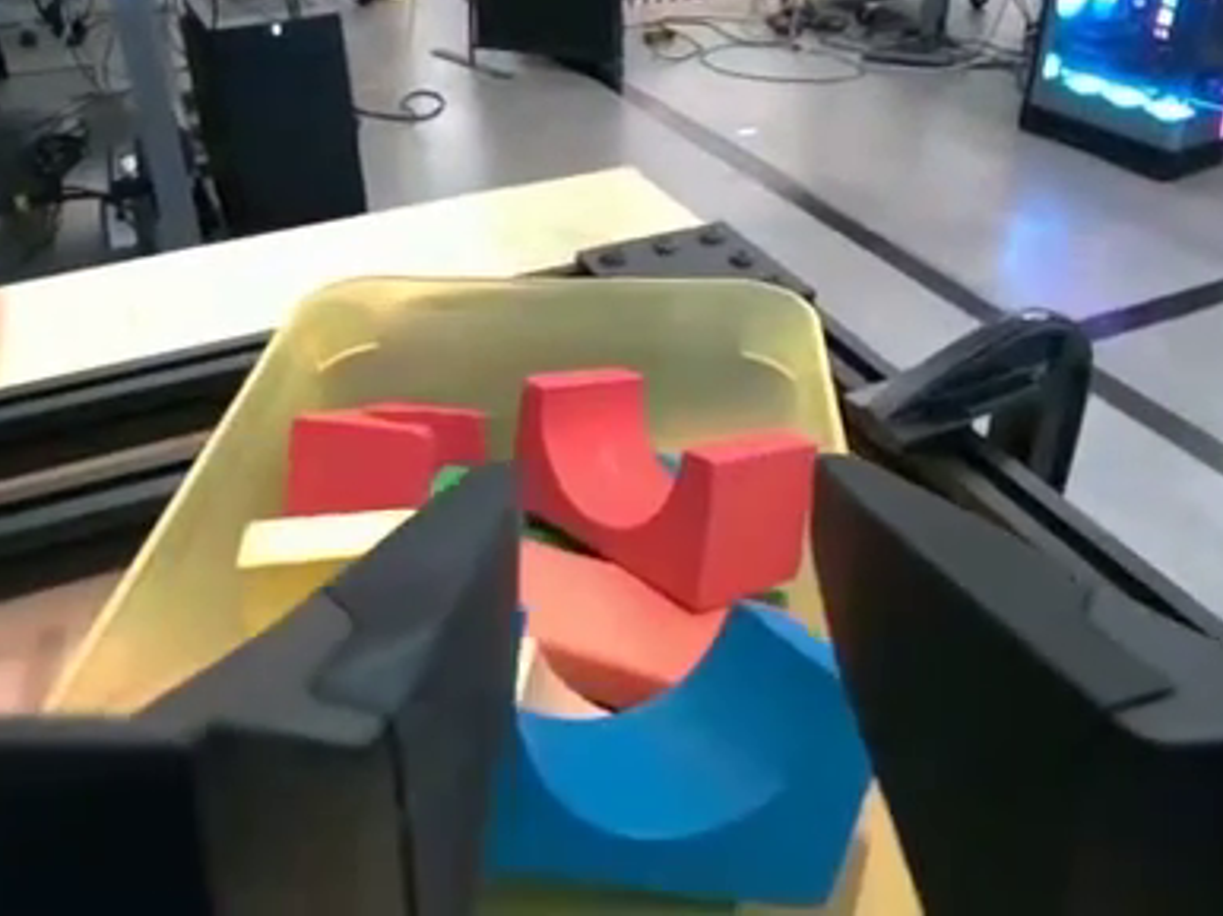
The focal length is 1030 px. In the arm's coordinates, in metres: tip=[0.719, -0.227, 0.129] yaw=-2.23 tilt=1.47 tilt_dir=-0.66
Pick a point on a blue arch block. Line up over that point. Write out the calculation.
Blue arch block: pixel (654, 774)
Going straight down, the gripper lands at: (654, 786)
Error right in the picture ≈ 0.000 m
Error up in the picture ≈ 0.004 m
Picture right, in the arm's axes = (cos(yaw), sin(yaw)) = (cos(-2.23), sin(-2.23)) = (-0.612, -0.790)
Picture up, in the arm's axes = (-sin(yaw), cos(yaw)) = (0.790, -0.612)
Move = error right × picture right + error up × picture up = 0.000 × (-0.612, -0.790) + 0.004 × (0.790, -0.612) = (0.003, -0.002) m
Goal = tip + move = (0.719, -0.227) + (0.003, -0.002) = (0.722, -0.229) m
Length of the move = √(0.003² + (-0.002)²) = 0.004 m
Lined up before the move (within 0.02 m)? 0.004 < 0.02, so yes
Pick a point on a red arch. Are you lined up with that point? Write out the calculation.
Red arch: pixel (654, 502)
Going straight down, the gripper lands at: (654, 786)
Error right in the picture ≈ 0.006 m
Error up in the picture ≈ 0.078 m
Picture right, in the arm's axes = (cos(yaw), sin(yaw)) = (cos(-2.23), sin(-2.23)) = (-0.612, -0.790)
Picture up, in the arm's axes = (-sin(yaw), cos(yaw)) = (0.790, -0.612)
Move = error right × picture right + error up × picture up = 0.006 × (-0.612, -0.790) + 0.078 × (0.790, -0.612) = (0.058, -0.052) m
Goal = tip + move = (0.719, -0.227) + (0.058, -0.052) = (0.777, -0.279) m
Length of the move = √(0.058² + (-0.052)²) = 0.078 m
Lined up (within 0.02 m)? 0.078 ≥ 0.02, so no
